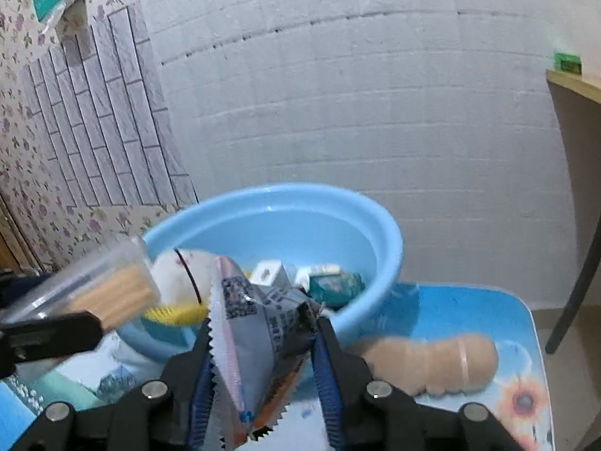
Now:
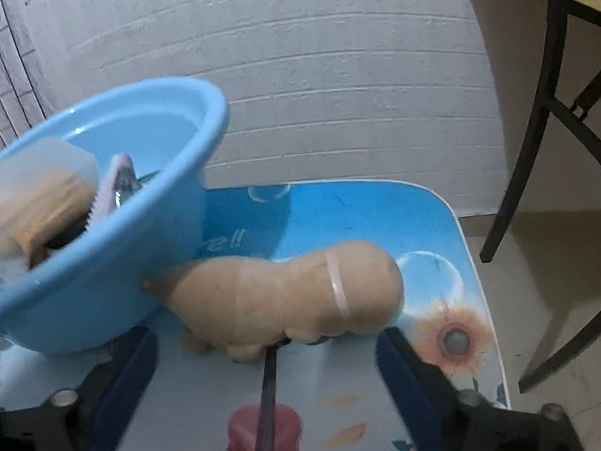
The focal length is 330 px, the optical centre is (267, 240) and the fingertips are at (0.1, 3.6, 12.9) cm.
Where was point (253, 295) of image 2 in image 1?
[414, 362]
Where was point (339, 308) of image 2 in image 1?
[463, 375]
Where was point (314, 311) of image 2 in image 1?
[448, 375]
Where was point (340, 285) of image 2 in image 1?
[465, 359]
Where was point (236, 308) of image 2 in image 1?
[404, 369]
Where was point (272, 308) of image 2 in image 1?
[423, 370]
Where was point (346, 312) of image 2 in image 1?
[466, 377]
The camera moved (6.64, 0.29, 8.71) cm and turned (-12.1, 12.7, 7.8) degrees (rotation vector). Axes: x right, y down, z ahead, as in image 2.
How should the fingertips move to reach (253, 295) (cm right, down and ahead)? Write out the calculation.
Same point in image 1: (414, 362)
Lens distortion: too large to triangulate
Depth by eye ≈ 14.2 cm
Right of the camera = (x - centre x) × depth / focal length = (253 - 267) × 14.2 / 330 = -0.6 cm
Down from the camera = (y - centre y) × depth / focal length = (295 - 240) × 14.2 / 330 = 2.4 cm
Offset = (right, down, depth) - fingertips = (-0.6, 2.4, 14.2) - (0.1, 3.6, 12.9) = (-0.7, -1.2, 1.3) cm
Between the fingers? no
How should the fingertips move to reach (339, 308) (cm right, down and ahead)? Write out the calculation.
Same point in image 1: (463, 375)
Lens distortion: too large to triangulate
Depth by eye ≈ 13.7 cm
Right of the camera = (x - centre x) × depth / focal length = (339 - 267) × 13.7 / 330 = 3.0 cm
Down from the camera = (y - centre y) × depth / focal length = (308 - 240) × 13.7 / 330 = 2.8 cm
Offset = (right, down, depth) - fingertips = (3.0, 2.8, 13.7) - (0.1, 3.6, 12.9) = (2.9, -0.8, 0.8) cm
Between the fingers? maybe
